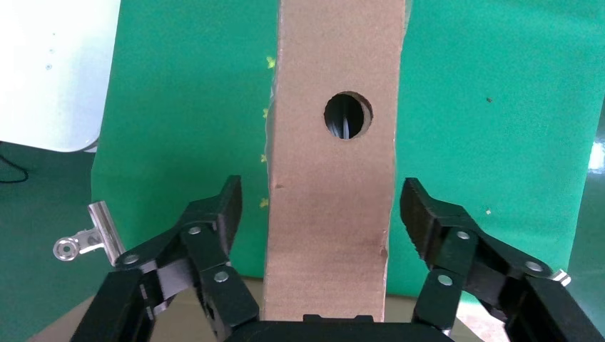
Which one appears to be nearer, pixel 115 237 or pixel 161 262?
pixel 161 262

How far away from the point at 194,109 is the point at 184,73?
4.5 cm

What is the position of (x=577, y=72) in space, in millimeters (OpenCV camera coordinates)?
(329, -124, 372)

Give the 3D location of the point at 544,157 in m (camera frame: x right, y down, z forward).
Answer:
(0.293, -0.021, 0.376)

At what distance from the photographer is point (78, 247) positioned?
1.097 ft

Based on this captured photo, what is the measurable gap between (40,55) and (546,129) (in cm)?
74.5

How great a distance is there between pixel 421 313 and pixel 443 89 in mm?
354

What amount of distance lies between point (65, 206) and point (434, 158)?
2.141 ft

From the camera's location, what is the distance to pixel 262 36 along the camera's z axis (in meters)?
0.37

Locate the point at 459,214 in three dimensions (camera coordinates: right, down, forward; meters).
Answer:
(0.062, 0.016, 0.124)

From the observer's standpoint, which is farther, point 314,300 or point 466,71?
point 466,71

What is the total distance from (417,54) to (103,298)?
0.39 m

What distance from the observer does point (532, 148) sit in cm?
37.6

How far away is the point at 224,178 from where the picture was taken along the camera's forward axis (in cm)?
37.4

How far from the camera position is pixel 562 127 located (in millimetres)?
375

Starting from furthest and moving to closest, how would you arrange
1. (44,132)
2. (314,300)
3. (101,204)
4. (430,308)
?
1. (44,132)
2. (101,204)
3. (314,300)
4. (430,308)

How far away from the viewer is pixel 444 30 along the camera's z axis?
0.37 meters

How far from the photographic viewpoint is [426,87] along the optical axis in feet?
1.22

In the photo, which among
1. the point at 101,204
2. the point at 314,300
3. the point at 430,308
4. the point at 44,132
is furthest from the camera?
the point at 44,132

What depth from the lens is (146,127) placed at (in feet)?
1.22

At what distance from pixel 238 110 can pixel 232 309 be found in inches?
12.58

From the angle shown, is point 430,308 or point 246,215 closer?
point 430,308

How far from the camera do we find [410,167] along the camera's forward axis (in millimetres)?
376
